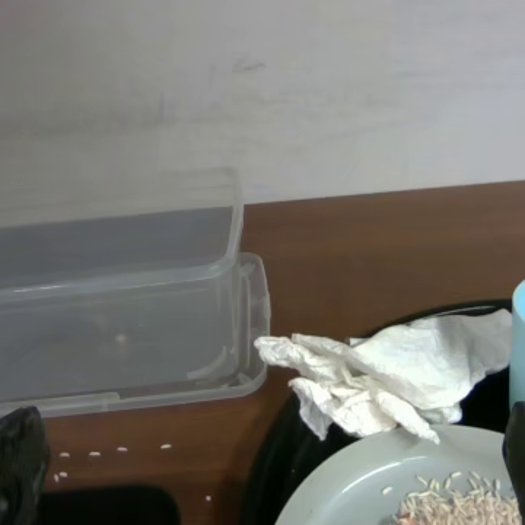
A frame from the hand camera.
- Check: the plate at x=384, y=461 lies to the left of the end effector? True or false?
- False.
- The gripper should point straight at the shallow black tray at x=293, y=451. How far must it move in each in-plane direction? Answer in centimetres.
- Right by 0.9 cm, then down by 15.0 cm.
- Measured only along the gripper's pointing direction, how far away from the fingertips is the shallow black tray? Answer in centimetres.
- 13.1 cm.
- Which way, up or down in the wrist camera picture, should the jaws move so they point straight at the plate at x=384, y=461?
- Down.
